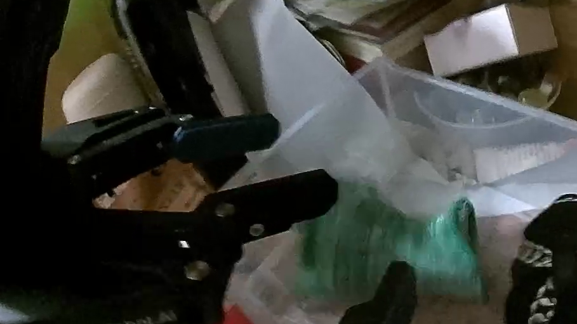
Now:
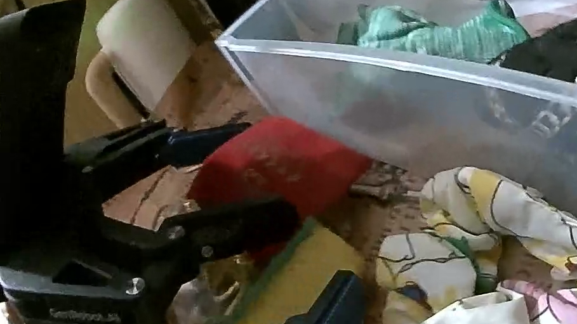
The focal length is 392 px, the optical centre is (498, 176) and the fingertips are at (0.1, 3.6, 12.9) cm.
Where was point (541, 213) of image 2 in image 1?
out of view
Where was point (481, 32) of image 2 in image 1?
[438, 249]
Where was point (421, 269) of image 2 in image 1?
out of view
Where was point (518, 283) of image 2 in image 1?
out of view
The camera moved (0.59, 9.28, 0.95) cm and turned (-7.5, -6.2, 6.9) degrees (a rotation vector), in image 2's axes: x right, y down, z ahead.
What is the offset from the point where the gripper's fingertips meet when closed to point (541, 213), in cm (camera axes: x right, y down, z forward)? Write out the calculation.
Match in image 1: out of view, so can't triangulate
Estimated depth ≈ 11.8 cm
Right of the camera = (x − centre x) × depth ÷ focal length = (541 − 498) × 11.8 ÷ 392 = 1.3 cm
Down from the camera = (y − centre y) × depth ÷ focal length = (213 − 176) × 11.8 ÷ 392 = 1.1 cm
Offset = (right, down, depth) − fingertips = (1.3, 1.1, 11.8) − (0.1, 3.6, 12.9) = (1.2, -2.5, -1.1) cm
Between the fingers? no
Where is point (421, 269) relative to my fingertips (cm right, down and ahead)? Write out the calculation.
Match in image 1: out of view, so can't triangulate
Estimated depth ≈ 11.5 cm
Right of the camera = (x − centre x) × depth ÷ focal length = (421 − 498) × 11.5 ÷ 392 = -2.3 cm
Down from the camera = (y − centre y) × depth ÷ focal length = (269 − 176) × 11.5 ÷ 392 = 2.7 cm
Offset = (right, down, depth) − fingertips = (-2.3, 2.7, 11.5) − (0.1, 3.6, 12.9) = (-2.4, -0.9, -1.4) cm
Between the fingers? maybe
